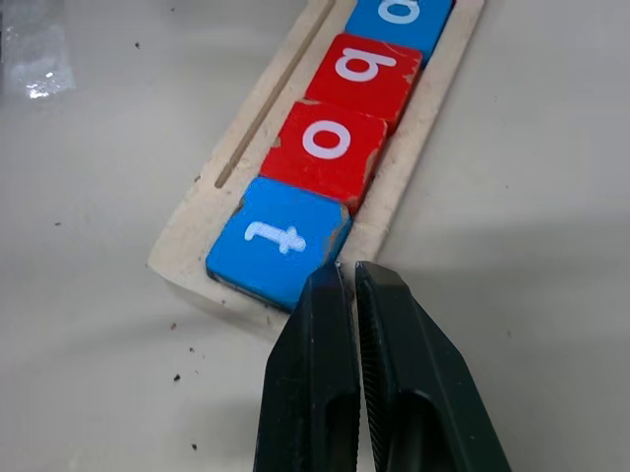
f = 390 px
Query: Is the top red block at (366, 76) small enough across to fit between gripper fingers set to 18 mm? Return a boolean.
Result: false
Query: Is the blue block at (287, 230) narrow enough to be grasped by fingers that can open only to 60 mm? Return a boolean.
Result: true
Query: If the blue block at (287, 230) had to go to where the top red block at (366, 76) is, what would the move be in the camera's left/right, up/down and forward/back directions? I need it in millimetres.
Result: 24 mm right; 50 mm up; 18 mm forward
